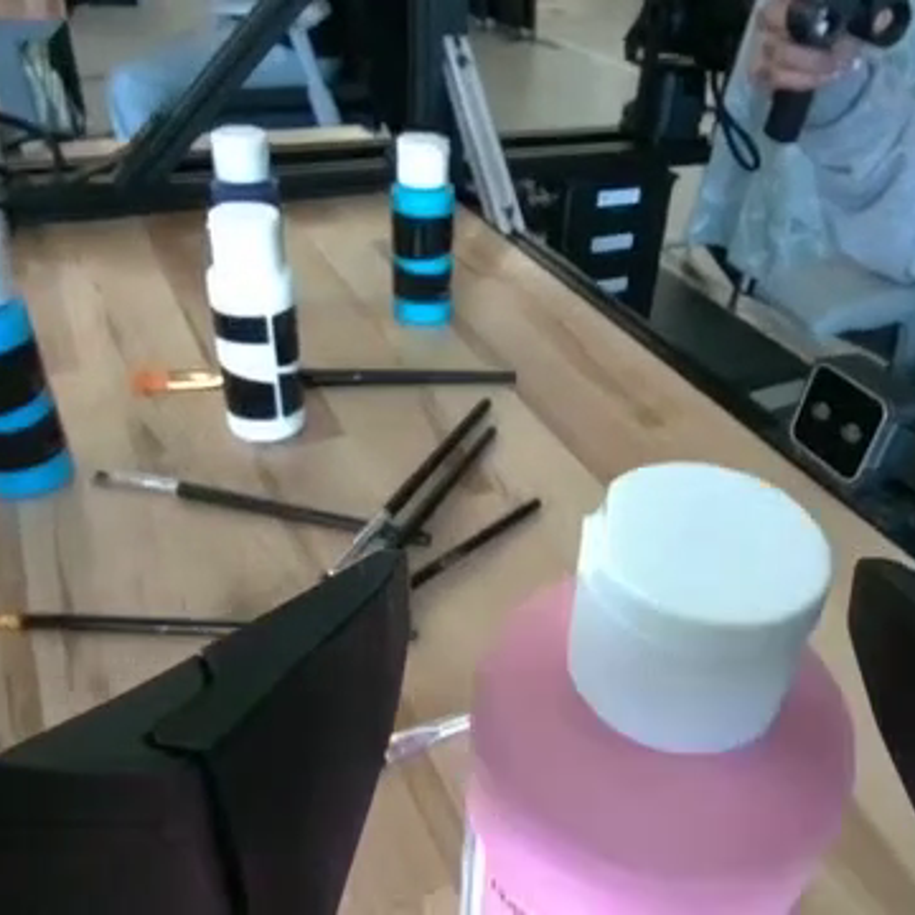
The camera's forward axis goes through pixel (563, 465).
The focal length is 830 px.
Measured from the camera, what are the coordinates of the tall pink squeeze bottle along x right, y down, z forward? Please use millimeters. (11, 28, 89)
